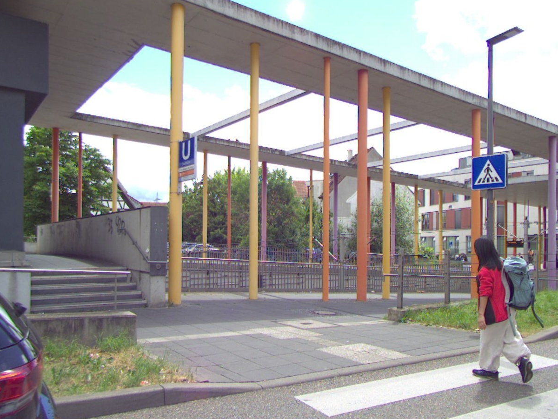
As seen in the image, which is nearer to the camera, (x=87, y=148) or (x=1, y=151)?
(x=1, y=151)

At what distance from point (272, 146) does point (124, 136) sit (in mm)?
7689

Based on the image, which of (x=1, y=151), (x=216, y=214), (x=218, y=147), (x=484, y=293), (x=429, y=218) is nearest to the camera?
(x=484, y=293)

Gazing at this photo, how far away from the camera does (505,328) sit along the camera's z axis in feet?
16.6

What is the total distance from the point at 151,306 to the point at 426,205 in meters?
74.9

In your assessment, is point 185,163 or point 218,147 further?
point 218,147

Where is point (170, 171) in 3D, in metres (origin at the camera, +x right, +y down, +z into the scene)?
(-2.32, -0.78, 9.65)

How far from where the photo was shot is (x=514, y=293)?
5.09 metres

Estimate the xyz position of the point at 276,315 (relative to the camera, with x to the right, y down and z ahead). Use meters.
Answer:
(-0.05, 1.92, 8.53)

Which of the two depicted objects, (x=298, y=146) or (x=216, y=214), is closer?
(x=298, y=146)

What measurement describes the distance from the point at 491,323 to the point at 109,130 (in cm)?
1976

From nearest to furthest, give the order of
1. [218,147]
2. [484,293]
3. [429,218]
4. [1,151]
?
[484,293] < [1,151] < [218,147] < [429,218]

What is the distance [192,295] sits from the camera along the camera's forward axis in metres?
10.7

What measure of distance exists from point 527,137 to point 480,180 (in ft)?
49.0

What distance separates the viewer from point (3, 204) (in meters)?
8.63

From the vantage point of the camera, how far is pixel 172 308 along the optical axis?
8776mm

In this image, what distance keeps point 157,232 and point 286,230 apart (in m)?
26.1

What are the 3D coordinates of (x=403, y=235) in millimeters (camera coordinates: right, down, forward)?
(14160, 2919, 53393)

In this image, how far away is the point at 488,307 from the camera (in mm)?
4914

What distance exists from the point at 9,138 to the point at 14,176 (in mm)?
702

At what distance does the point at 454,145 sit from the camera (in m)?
23.9

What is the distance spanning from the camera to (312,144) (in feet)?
77.8

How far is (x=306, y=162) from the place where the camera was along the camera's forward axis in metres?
28.6
